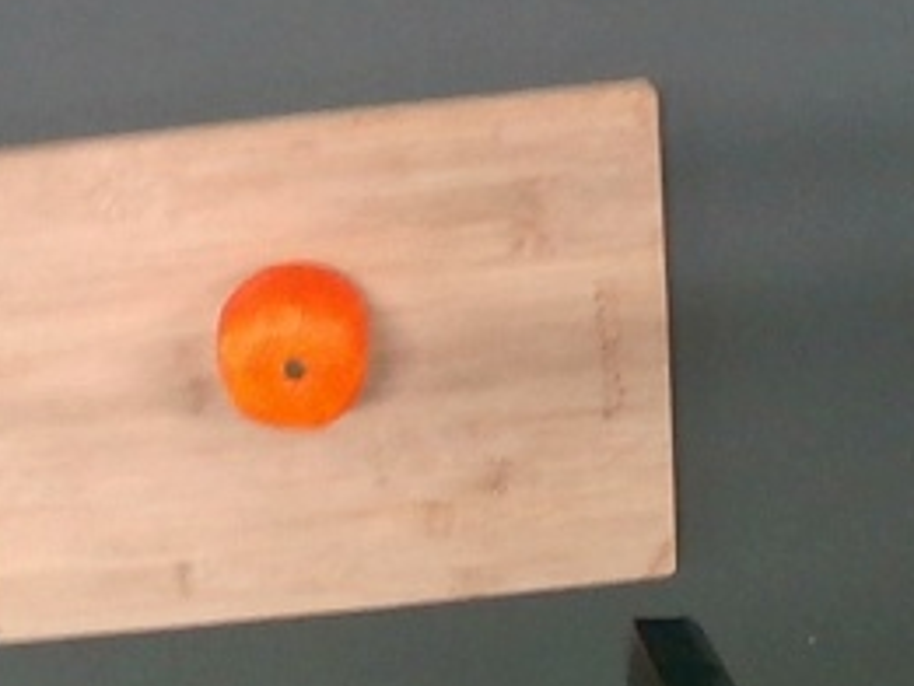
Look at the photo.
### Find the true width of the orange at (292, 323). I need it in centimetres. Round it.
6 centimetres.

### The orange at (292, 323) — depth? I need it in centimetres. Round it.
55 centimetres.

